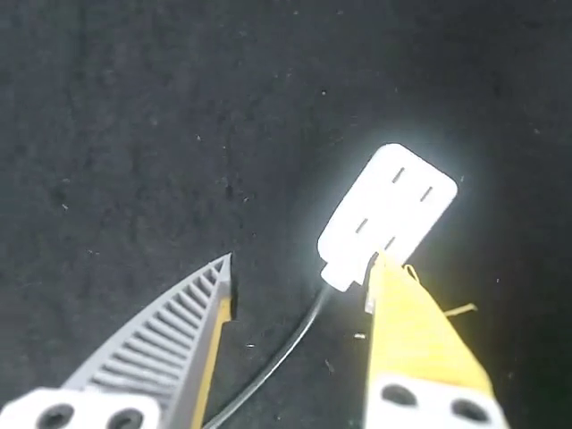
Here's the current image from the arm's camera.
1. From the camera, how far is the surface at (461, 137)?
Approximately 15.7 centimetres.
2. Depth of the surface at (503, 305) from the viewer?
It's about 15.9 centimetres away.
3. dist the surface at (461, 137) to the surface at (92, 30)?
Approximately 14.9 centimetres.
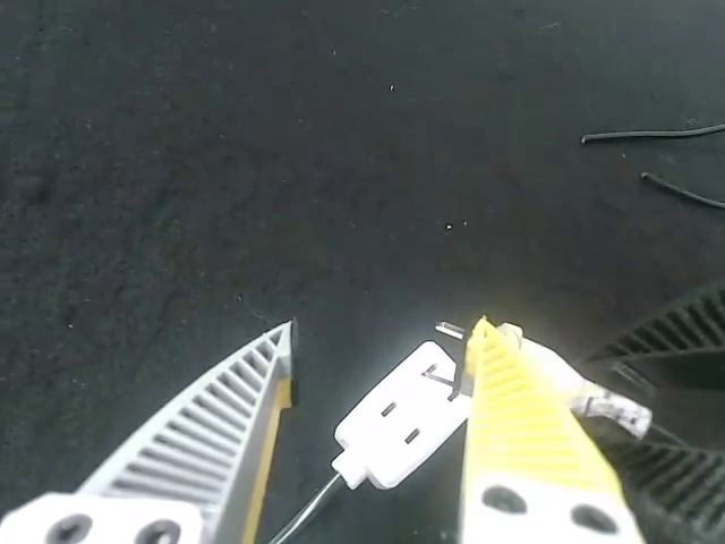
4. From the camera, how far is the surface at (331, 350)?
Approximately 20.2 centimetres.
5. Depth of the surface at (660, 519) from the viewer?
It's about 9.3 centimetres away.
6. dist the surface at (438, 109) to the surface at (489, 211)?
Approximately 6.6 centimetres.
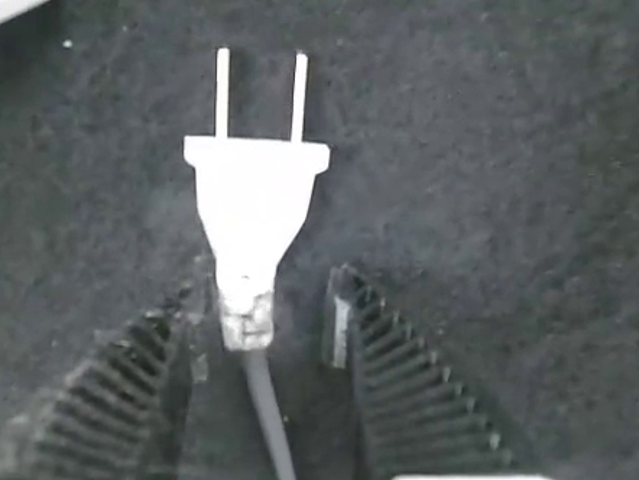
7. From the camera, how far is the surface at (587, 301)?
Approximately 13.3 centimetres.
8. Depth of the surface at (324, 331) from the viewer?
It's about 12.7 centimetres away.
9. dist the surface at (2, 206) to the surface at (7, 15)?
Approximately 3.6 centimetres.
